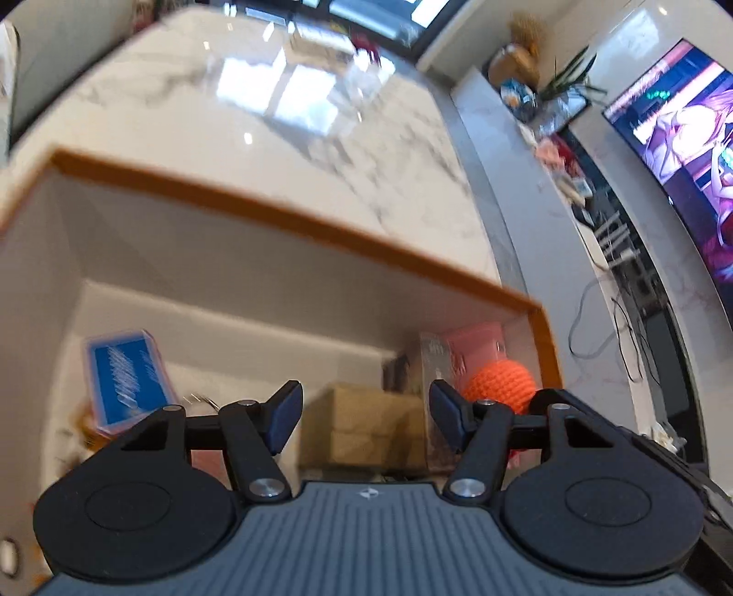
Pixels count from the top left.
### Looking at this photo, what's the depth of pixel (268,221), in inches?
Depth: 5.8 inches.

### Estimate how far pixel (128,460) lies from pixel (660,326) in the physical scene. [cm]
About 160.1 centimeters apart.

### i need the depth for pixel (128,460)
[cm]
5.8 centimeters from the camera.

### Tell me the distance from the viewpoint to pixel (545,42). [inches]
It's 59.7 inches away.

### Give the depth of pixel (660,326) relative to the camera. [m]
Pixel (660,326) sits about 1.027 meters away.

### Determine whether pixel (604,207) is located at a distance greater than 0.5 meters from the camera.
yes

